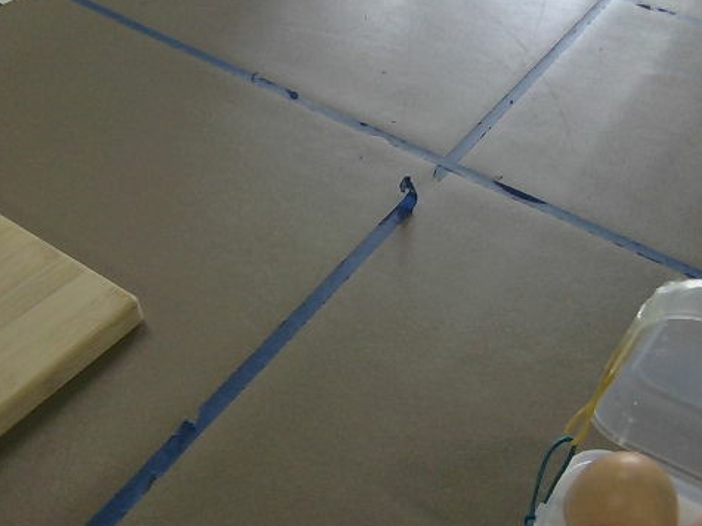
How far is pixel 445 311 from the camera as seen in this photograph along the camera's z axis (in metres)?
0.394

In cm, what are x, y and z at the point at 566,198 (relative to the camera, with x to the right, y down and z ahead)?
(15.2, -4.5, 47.7)

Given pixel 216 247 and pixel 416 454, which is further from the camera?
pixel 216 247

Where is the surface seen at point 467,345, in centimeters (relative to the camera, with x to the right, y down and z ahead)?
(6.5, 4.5, 37.6)

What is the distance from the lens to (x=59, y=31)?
1.911 feet

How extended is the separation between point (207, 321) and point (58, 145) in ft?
0.620

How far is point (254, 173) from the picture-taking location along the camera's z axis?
47.0 cm

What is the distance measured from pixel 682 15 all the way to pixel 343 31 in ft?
1.245

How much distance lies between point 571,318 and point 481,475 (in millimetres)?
122

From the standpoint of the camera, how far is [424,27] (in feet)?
2.110

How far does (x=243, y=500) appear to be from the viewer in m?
0.305

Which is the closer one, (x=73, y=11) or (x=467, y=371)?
(x=467, y=371)

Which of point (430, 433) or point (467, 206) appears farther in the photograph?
point (467, 206)

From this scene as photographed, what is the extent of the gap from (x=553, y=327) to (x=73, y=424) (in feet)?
0.841

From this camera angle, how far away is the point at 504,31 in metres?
0.651

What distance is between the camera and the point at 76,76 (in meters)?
0.536

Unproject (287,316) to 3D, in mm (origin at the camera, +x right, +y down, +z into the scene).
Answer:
(-35, 30, 382)

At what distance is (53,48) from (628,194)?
45.7 centimetres

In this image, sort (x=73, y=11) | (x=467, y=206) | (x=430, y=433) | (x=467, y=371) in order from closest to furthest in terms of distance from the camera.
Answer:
1. (x=430, y=433)
2. (x=467, y=371)
3. (x=467, y=206)
4. (x=73, y=11)

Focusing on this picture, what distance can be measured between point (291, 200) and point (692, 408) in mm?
271

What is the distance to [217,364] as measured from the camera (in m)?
0.356

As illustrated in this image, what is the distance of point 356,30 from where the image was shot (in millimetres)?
626

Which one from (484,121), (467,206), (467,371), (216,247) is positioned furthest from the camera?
(484,121)
